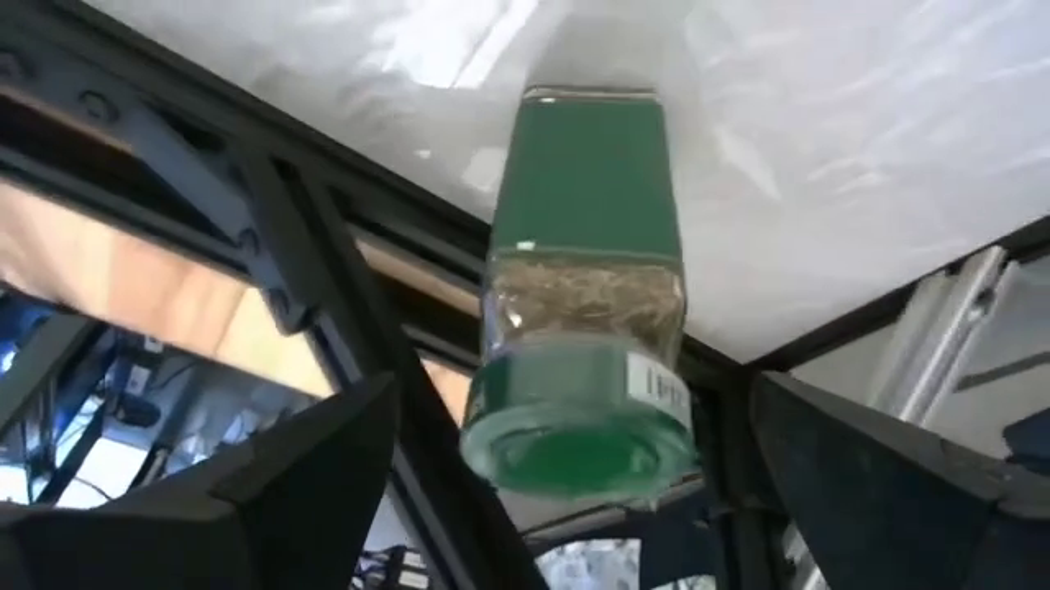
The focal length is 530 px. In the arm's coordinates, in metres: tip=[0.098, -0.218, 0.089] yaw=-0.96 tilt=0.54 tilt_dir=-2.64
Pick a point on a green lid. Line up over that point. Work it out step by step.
Green lid: at (575, 436)
Where the gripper would land: (579, 392)
Offset right in the picture ≈ 0.000 m
Offset up in the picture ≈ 0.000 m
Picture right, in the arm's axes = (cos(yaw), sin(yaw)) = (cos(-0.96), sin(-0.96)) = (0.574, -0.819)
Picture up, in the arm's axes = (-sin(yaw), cos(yaw)) = (0.819, 0.574)
Move = offset right * picture right + offset up * picture up = 0.000 * (0.574, -0.819) + 0.000 * (0.819, 0.574) = (0.000, 0.000) m
Target = tip + move = (0.098, -0.218) + (0.000, 0.000) = (0.098, -0.218) m
Length of the move = sqrt(0.000^2 + 0.000^2) = 0.000 m
Lined up before the move (within 0.02 m)? 0.000 < 0.02, so yes
